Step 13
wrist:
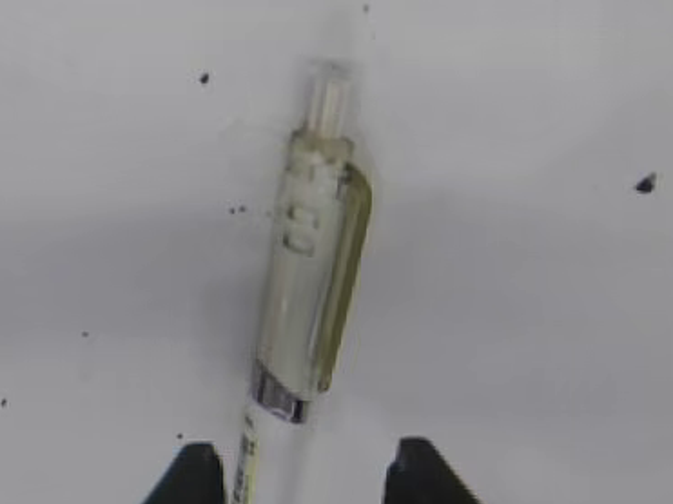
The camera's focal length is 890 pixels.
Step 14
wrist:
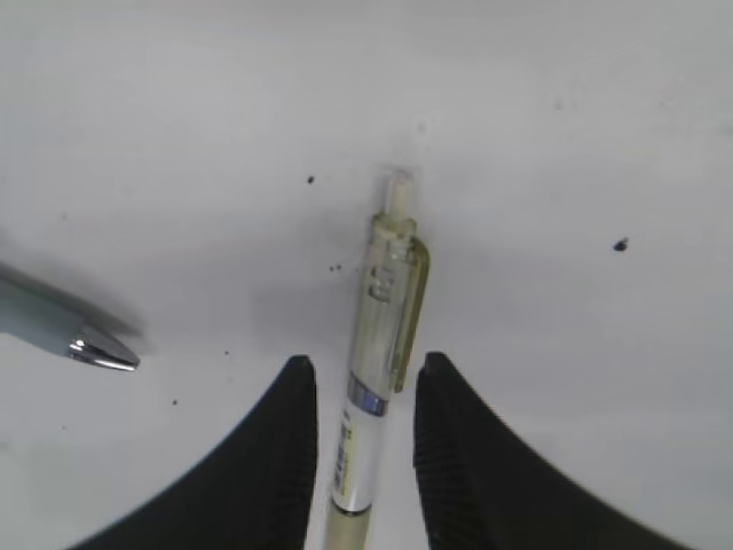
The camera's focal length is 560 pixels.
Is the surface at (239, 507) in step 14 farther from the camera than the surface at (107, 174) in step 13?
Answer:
no
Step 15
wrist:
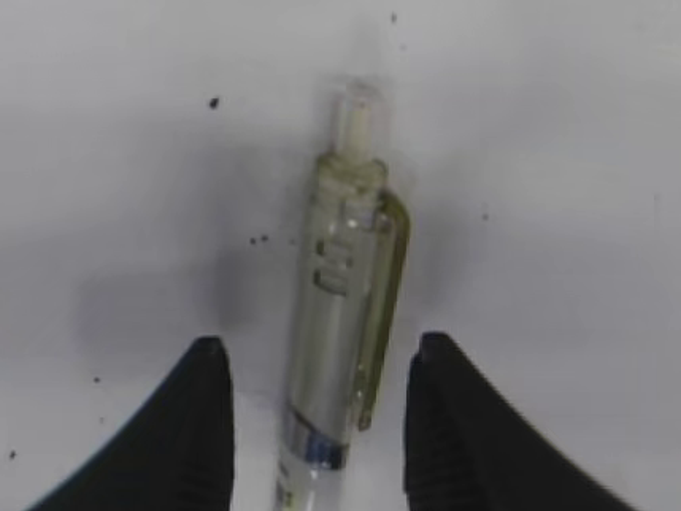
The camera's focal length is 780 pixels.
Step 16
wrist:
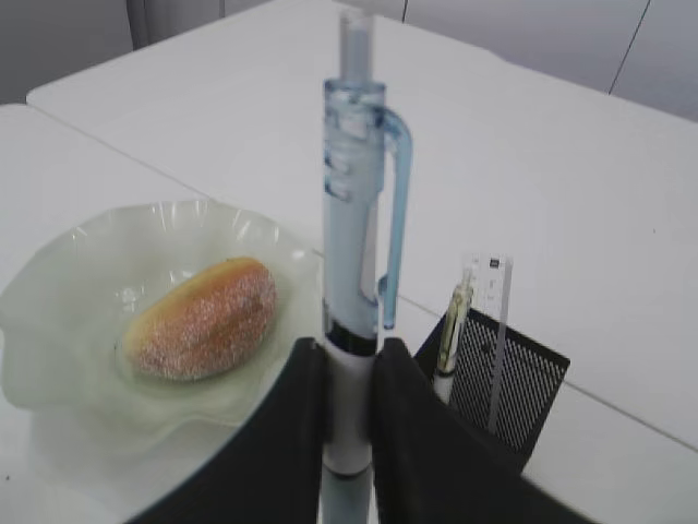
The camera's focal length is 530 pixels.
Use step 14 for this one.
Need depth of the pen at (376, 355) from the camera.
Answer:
14.4 centimeters
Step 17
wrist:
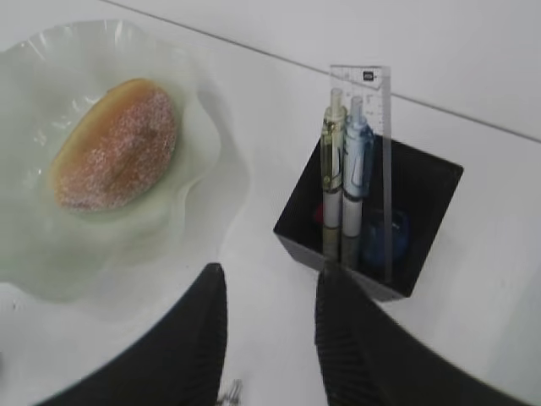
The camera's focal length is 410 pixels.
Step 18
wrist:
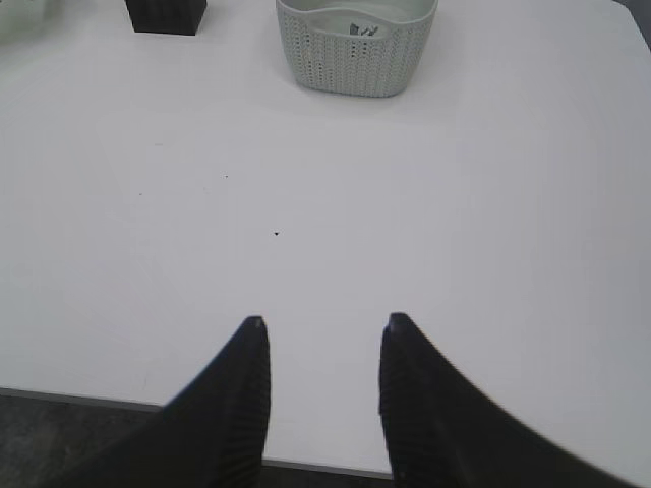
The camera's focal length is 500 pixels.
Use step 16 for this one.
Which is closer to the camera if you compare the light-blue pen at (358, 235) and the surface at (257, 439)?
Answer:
the surface at (257, 439)
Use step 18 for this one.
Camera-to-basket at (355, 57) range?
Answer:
47.0 centimeters
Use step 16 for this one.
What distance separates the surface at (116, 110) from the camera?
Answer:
67.4 centimeters
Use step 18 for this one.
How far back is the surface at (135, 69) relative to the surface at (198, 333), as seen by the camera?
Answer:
17.6 centimeters
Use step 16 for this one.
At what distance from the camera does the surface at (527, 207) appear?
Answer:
58.9 centimeters
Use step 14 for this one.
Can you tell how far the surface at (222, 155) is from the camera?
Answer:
13.2 centimeters
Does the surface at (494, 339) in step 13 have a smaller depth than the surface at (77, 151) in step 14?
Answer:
no
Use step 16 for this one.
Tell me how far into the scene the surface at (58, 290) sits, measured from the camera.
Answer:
40.3 centimeters
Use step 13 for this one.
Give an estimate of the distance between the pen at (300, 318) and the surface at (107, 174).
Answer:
4.2 centimeters
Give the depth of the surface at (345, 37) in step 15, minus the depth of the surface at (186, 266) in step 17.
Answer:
-20.8 centimeters
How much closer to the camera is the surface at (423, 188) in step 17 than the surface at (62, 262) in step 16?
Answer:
18.1 centimeters
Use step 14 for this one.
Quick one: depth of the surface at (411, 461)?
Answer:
16.6 centimeters
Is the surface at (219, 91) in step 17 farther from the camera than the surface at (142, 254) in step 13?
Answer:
yes
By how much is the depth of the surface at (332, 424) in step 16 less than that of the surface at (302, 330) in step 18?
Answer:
24.8 centimeters
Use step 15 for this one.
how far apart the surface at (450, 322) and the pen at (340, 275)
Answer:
2.5 centimeters
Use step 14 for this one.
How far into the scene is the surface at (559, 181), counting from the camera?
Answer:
13.5 centimeters
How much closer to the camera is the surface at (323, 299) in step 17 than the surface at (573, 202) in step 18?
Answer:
33.4 centimeters
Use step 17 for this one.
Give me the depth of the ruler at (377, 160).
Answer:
22.7 centimeters
